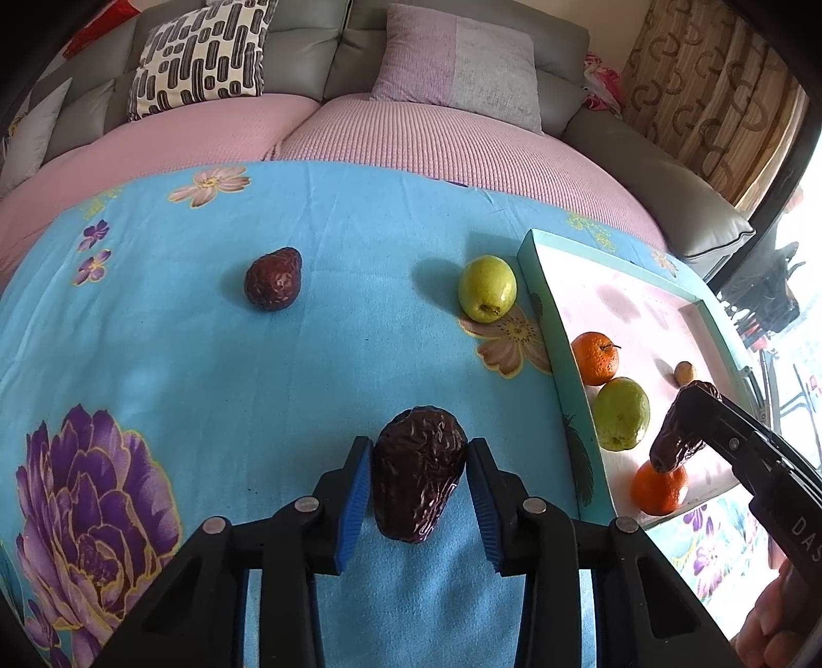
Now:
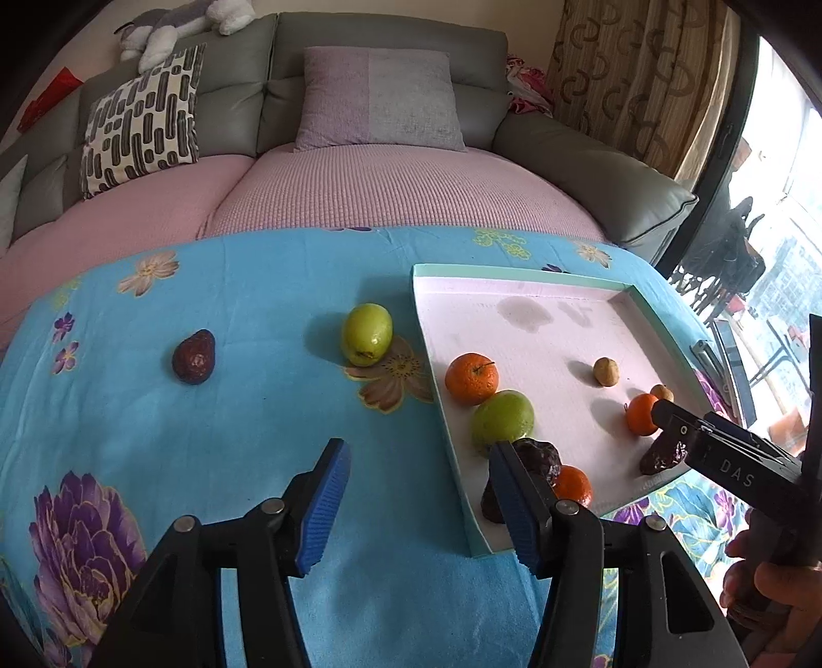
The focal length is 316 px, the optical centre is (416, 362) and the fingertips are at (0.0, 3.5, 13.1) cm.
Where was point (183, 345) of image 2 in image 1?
[264, 260]
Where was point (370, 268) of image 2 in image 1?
[477, 224]
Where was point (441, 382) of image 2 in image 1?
[572, 354]
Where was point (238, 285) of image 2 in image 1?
[328, 211]
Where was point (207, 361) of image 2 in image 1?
[294, 283]
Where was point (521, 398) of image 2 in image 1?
[639, 387]
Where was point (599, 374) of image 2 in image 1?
[681, 376]
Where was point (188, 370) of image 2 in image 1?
[271, 289]
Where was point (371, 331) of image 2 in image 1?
[502, 285]
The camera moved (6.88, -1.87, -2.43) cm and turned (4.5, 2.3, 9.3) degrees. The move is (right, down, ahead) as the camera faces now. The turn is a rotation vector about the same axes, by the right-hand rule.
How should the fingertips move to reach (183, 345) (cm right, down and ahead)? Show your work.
In image 1: (264, 260)
Lens distortion: too large to triangulate
Depth: about 18.4 cm
Right of the camera: about -17.0 cm
Down from the camera: about -1.3 cm
Offset = (right, down, depth) - fingertips = (-17.0, -1.3, 18.4) - (0.0, 3.5, 13.1) = (-17.0, -4.8, 5.3) cm
If I closed now, would that point be between the fingertips? no
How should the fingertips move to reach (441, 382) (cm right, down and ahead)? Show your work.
In image 1: (572, 354)
Lens distortion: too large to triangulate
Depth: about 22.6 cm
Right of the camera = (x - centre x) * depth / focal length = (441 - 416) * 22.6 / 316 = 1.8 cm
Down from the camera = (y - centre y) * depth / focal length = (382 - 362) * 22.6 / 316 = 1.4 cm
Offset = (right, down, depth) - fingertips = (1.8, 1.4, 22.6) - (0.0, 3.5, 13.1) = (1.8, -2.1, 9.5) cm
If I closed now, would that point be between the fingertips? no
